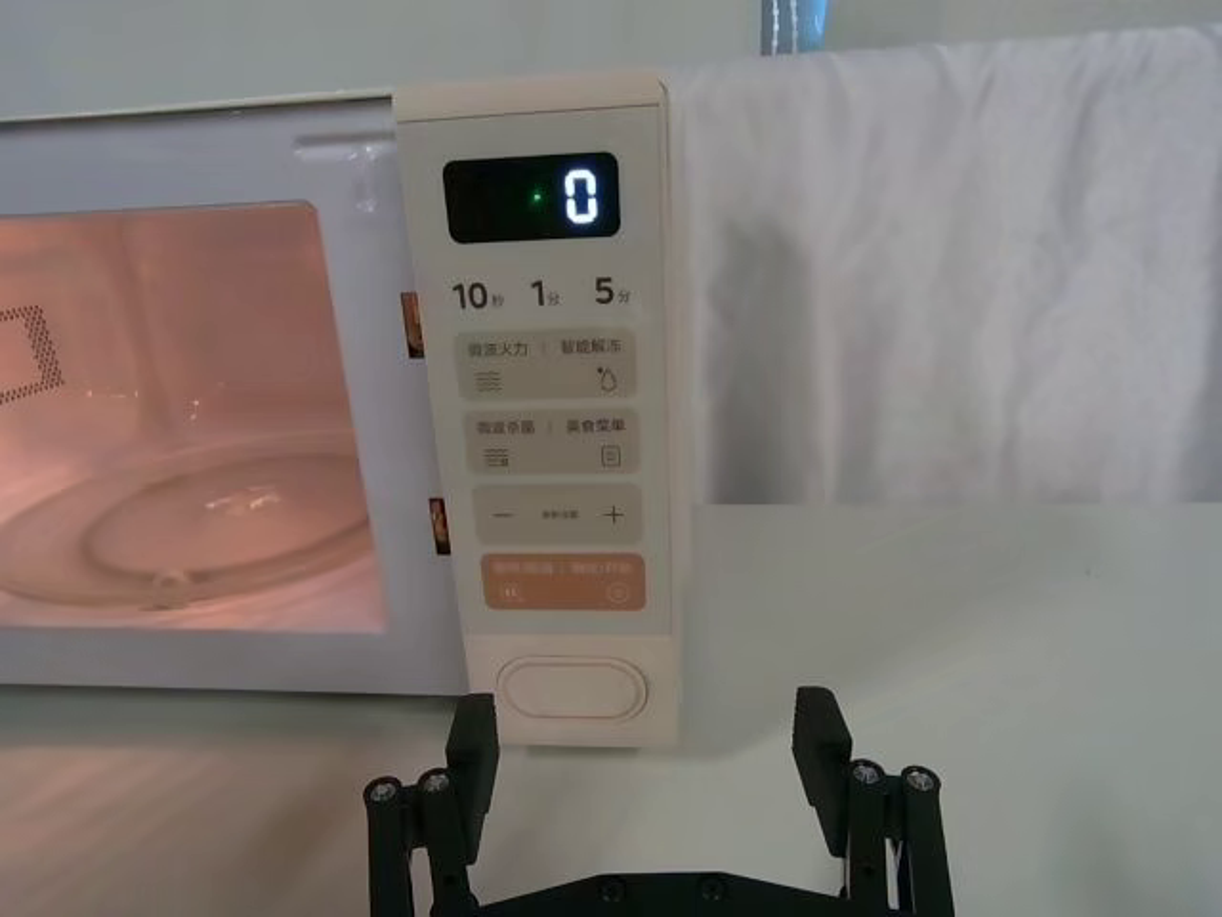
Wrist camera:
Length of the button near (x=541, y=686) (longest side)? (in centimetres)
Taking its longest dimension, the button near (x=541, y=686) measures about 5.7 cm.
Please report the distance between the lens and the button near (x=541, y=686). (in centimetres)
From the look of it, the button near (x=541, y=686) is 28.8 cm from the camera.
